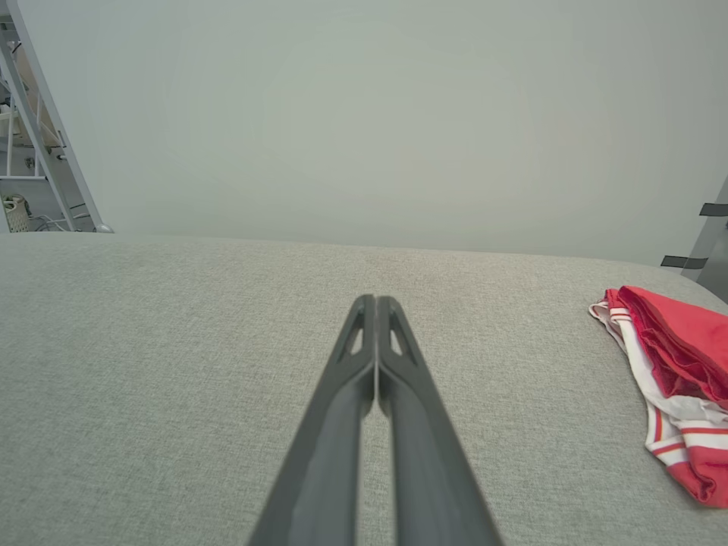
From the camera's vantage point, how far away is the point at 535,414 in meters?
0.254

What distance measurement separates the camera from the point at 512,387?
0.275 metres

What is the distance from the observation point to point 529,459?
0.228 m

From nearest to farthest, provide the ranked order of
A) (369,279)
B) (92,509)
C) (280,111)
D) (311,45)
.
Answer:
(92,509), (369,279), (311,45), (280,111)

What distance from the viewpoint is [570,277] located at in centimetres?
42.3

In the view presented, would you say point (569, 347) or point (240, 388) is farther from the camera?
point (569, 347)

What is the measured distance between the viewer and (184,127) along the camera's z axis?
26.82 inches

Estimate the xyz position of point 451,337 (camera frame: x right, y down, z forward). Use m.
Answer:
(0.075, 0.056, 0.320)

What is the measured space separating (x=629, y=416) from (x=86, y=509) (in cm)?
34.9

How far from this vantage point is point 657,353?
283 millimetres

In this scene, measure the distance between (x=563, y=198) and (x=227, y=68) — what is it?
0.589 metres

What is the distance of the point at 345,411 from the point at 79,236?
63.5 cm

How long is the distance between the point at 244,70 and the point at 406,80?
0.267m

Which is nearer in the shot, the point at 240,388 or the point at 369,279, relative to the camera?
the point at 240,388

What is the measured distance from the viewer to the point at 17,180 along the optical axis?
2.131m

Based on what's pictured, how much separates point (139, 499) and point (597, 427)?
0.950 ft

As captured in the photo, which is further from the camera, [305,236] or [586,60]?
[305,236]

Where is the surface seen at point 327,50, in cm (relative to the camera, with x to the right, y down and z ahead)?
(-5.6, -33.8, 55.8)

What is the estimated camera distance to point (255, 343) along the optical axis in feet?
1.030

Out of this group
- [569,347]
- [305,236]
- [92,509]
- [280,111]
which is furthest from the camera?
[305,236]

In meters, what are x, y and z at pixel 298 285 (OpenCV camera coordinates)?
(-0.070, 0.014, 0.395)

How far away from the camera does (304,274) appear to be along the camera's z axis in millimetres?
418

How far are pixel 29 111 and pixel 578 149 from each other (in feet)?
5.627
